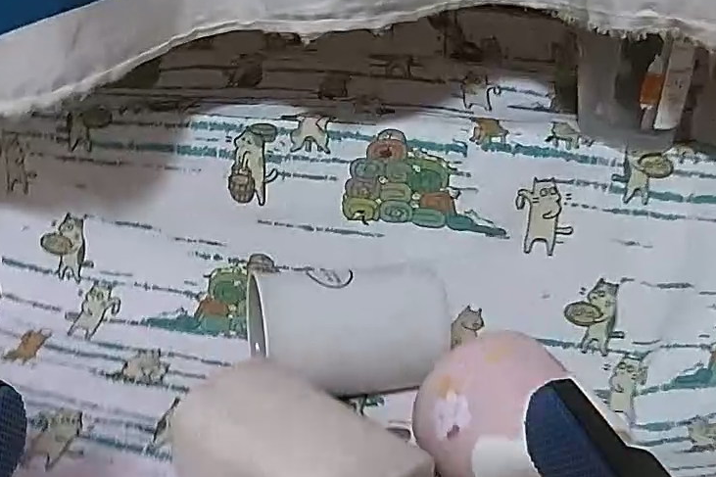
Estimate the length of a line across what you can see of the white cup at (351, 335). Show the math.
True size ≈ 7.3 cm
Edge pixels: (348, 271), (355, 396)
Size in pixels = √((355 - 348)² + (396 - 271)²) = 125 px
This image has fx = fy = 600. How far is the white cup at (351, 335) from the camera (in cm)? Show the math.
Depth = focal length × true size / size in pixels = 600 × 7.3 / 125 = 35.0 cm
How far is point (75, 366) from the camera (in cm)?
38.5
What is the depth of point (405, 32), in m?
0.500
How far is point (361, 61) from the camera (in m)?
0.481
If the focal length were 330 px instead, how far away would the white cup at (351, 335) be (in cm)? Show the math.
Depth = focal length × true size / size in pixels = 330 × 7.3 / 125 = 19.3 cm
